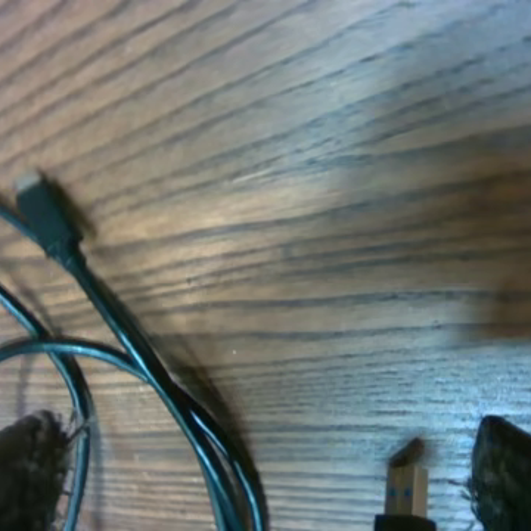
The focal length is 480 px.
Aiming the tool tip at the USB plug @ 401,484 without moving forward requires 3.4 centimetres to the right and 3.6 centimetres down.
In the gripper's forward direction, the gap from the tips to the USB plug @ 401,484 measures 2.0 centimetres.
